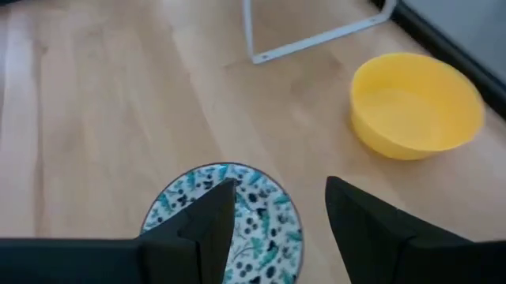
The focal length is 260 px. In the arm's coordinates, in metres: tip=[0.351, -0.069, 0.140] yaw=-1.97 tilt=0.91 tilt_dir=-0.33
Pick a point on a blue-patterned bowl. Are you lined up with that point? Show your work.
Blue-patterned bowl: pixel (264, 261)
Going straight down, the gripper lands at: (279, 240)
Gap right in the image ~ -0.013 m
Gap up in the image ~ -0.013 m
Image right, in the arm's axes = (cos(yaw), sin(yaw)) = (cos(-1.97), sin(-1.97)) = (-0.389, -0.921)
Image up, in the arm's axes = (-sin(yaw), cos(yaw)) = (0.921, -0.389)
Move = gap right * image right + gap up * image up = -0.013 * (-0.389, -0.921) + (-0.013) * (0.921, -0.389) = (-0.007, 0.017) m
Goal = tip + move = (0.351, -0.069) + (-0.007, 0.017) = (0.344, -0.052) m
Distance to move = sqrt((-0.007)**2 + 0.017**2) = 0.018 m
Lined up (within 0.02 m)? 0.018 < 0.02, so yes
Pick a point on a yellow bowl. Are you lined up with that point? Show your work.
Yellow bowl: pixel (419, 110)
Going straight down, the gripper lands at: (279, 240)
Gap right in the image ~ 0.164 m
Gap up in the image ~ 0.143 m
Image right, in the arm's axes = (cos(yaw), sin(yaw)) = (cos(-1.97), sin(-1.97)) = (-0.389, -0.921)
Image up, in the arm's axes = (-sin(yaw), cos(yaw)) = (0.921, -0.389)
Move = gap right * image right + gap up * image up = 0.164 * (-0.389, -0.921) + 0.143 * (0.921, -0.389) = (0.068, -0.207) m
Goal = tip + move = (0.351, -0.069) + (0.068, -0.207) = (0.419, -0.276) m
Distance to move = sqrt(0.068**2 + (-0.207)**2) = 0.218 m
Lined up (within 0.02 m)? 0.218 >= 0.02, so no
